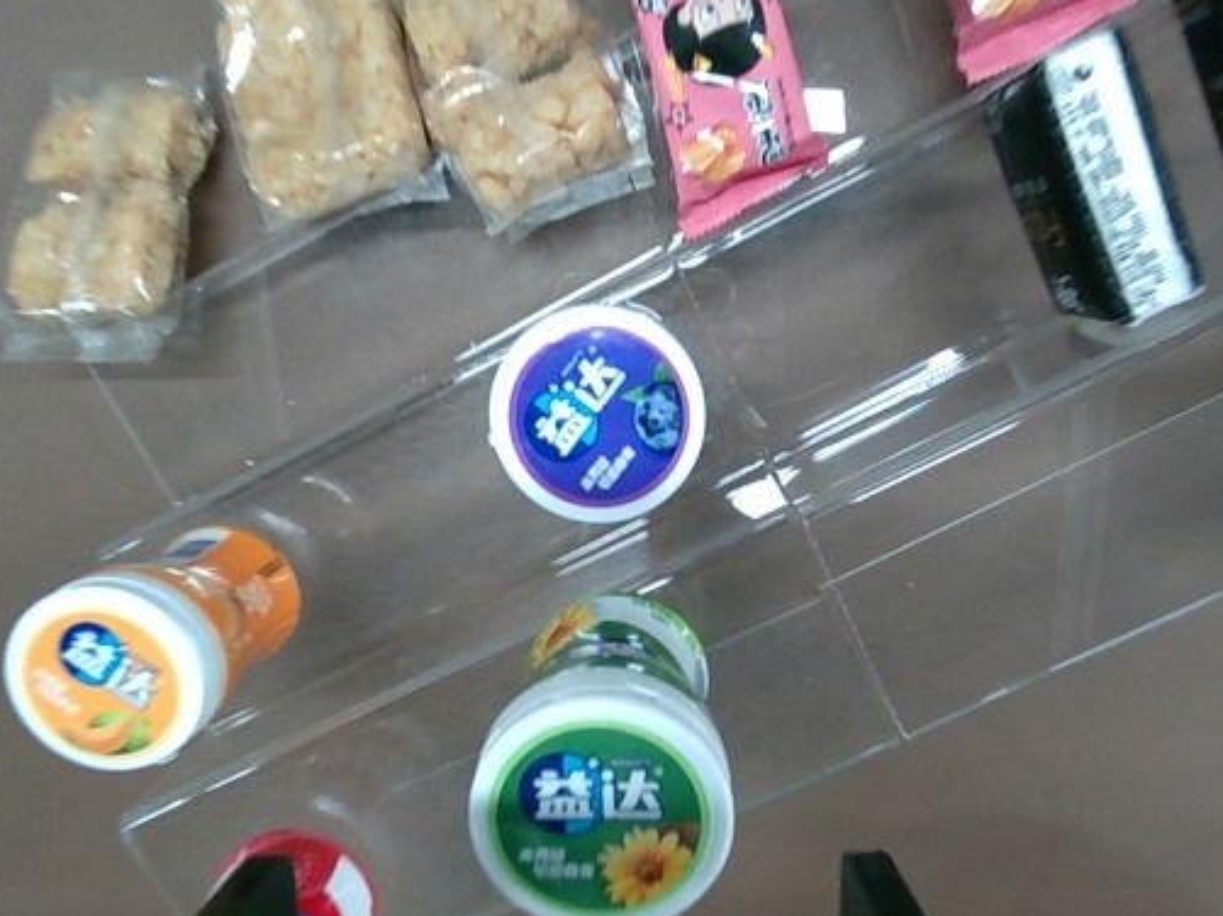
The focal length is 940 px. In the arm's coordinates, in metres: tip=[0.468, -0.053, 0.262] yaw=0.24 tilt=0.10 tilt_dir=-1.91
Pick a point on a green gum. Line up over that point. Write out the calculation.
Green gum: pixel (605, 797)
Spot straight below the gripper: (598, 769)
Offset right in the image ≈ 0.001 m
Offset up in the image ≈ -0.007 m
Image right, in the arm's axes = (cos(yaw), sin(yaw)) = (cos(0.24), sin(0.24)) = (0.971, 0.238)
Image up, in the arm's axes = (-sin(yaw), cos(yaw)) = (-0.238, 0.971)
Move = offset right × image right + offset up × image up = 0.001 × (0.971, 0.238) + (-0.007) × (-0.238, 0.971) = (0.003, -0.007) m
New position = tip + move = (0.468, -0.053) + (0.003, -0.007) = (0.471, -0.060) m
Length of the move = √(0.003² + (-0.007)²) = 0.008 m
Lined up already (within 0.02 m)? 0.008 < 0.02, so yes
